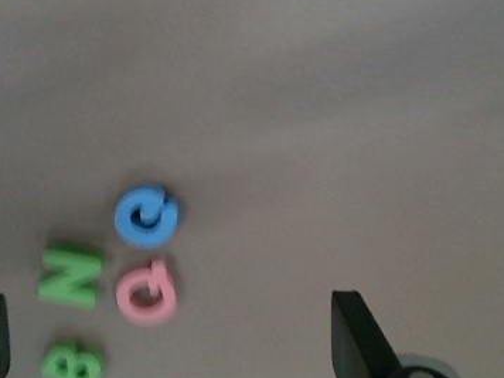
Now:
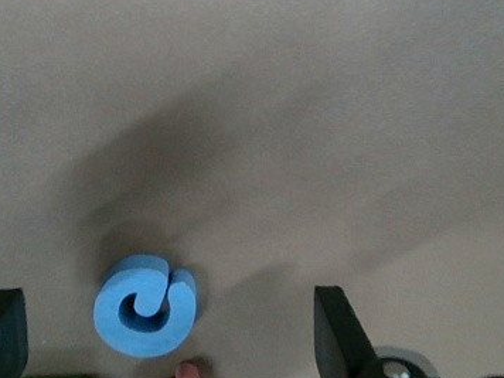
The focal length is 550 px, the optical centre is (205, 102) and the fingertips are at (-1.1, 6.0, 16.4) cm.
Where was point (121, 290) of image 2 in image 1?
[133, 200]
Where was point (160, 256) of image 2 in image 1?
[159, 187]
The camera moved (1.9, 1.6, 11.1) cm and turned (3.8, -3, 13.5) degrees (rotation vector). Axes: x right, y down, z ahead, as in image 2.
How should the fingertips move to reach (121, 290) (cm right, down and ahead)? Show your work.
Match in image 1: (133, 200)
Lens distortion: small
Corrected for the turn = (133, 200) rotated by (-3.8, 3, -13.5) degrees = (190, 248)
Disparity in x = 190 - 121 = 69 px
Pixels from centre = 190 - 205 = -15 px
Depth = (focal length * move right - pixels from centre * move ahead) / disparity = (550 * 1.9 - (-15) * 11.1) / 69 = (1045 - (-166.5)) / 69 = 1211.5 / 69 = 17.6 cm
Right of the camera = (x - centre x) * depth / focal length = (121 - 205) * 17.6 / 550 = -2.7 cm
Down from the camera = (y - centre y) * depth / focal length = (290 - 102) * 17.6 / 550 = 6.0 cm
From the fingertips = (right, down, depth) - fingertips = (-2.7, 6.0, 17.6) - (-1.1, 6.0, 16.4) = (-1.6, 0.0, 1.2) cm
Between the fingers? maybe
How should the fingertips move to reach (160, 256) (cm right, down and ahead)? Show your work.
Match in image 1: (159, 187)
Lens distortion: small
Corrected for the turn = (159, 187) rotated by (-3.8, 3, -13.5) degrees = (213, 229)
Disparity in x = 213 - 160 = 53 px
Pixels from centre = 213 - 205 = 8 px
Depth = (focal length * move right - pixels from centre * move ahead) / disparity = (550 * 1.9 - 8 * 11.1) / 53 = (1045 - 88.8) / 53 = 956.2 / 53 = 18.0 cm
Right of the camera = (x - centre x) * depth / focal length = (160 - 205) * 18.0 / 550 = -1.5 cm
Down from the camera = (y - centre y) * depth / focal length = (256 - 102) * 18.0 / 550 = 5.0 cm
From the fingertips = (right, down, depth) - fingertips = (-1.5, 5.0, 18.0) - (-1.1, 6.0, 16.4) = (-0.4, -1.0, 1.6) cm
Between the fingers? no
